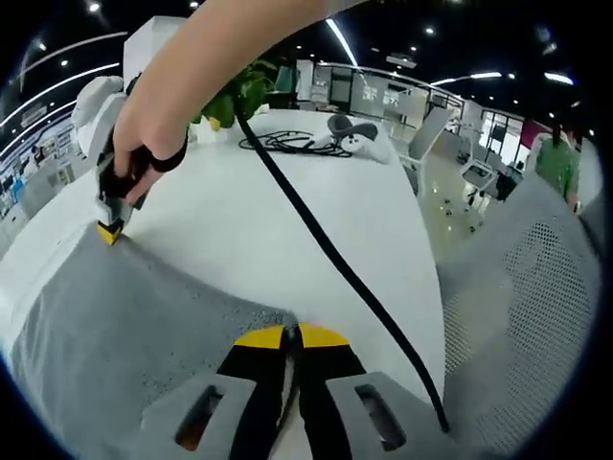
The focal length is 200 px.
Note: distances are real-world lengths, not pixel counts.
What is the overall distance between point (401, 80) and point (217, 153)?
6.219 meters

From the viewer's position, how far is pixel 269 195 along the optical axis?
0.990 ft

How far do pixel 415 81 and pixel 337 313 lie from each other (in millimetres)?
6593

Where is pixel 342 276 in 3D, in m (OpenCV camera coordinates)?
(0.041, 0.041, 0.190)

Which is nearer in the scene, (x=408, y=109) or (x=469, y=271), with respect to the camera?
(x=469, y=271)

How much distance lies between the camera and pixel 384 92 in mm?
4282

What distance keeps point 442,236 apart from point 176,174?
2.088 meters

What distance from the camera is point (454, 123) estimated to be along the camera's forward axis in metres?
4.001

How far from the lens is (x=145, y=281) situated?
15.1 cm

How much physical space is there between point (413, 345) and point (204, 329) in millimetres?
167

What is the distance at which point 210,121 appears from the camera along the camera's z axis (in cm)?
46.6

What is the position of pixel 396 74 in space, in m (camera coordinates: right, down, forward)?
(2.716, -4.495, 3.915)

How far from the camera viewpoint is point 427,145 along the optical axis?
33.01 inches

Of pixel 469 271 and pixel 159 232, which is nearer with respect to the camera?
pixel 469 271

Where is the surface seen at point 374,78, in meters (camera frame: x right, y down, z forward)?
(2.108, -4.359, 4.166)

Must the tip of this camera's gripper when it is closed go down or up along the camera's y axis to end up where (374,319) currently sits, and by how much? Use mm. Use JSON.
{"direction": "down", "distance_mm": 22}

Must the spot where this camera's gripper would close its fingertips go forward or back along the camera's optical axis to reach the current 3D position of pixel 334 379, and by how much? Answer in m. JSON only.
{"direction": "back", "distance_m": 0.066}

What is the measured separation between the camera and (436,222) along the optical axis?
1794mm

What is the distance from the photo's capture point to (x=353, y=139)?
1.572 ft

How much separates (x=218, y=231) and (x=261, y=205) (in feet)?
0.243

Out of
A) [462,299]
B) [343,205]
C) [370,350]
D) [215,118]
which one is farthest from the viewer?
[215,118]

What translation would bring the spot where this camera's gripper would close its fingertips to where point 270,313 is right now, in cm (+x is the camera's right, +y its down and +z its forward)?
(-2.0, 1.1, 2.2)

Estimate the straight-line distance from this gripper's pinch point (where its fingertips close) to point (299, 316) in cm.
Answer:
3.4

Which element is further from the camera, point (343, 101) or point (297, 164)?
point (343, 101)

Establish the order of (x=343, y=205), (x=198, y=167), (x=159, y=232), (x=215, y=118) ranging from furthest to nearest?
1. (x=215, y=118)
2. (x=198, y=167)
3. (x=343, y=205)
4. (x=159, y=232)

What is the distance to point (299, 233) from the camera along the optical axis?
0.236 metres

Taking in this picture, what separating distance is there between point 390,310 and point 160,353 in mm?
193
